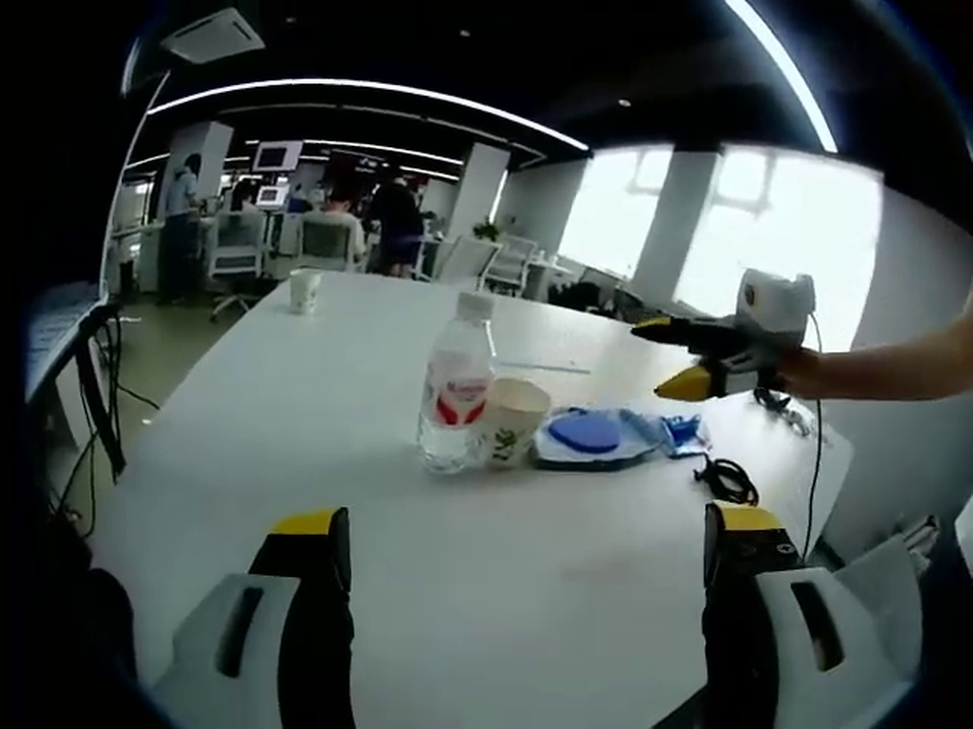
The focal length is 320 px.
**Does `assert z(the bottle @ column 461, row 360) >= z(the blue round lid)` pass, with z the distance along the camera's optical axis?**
no

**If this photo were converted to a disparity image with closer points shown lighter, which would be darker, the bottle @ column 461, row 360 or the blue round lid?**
the blue round lid

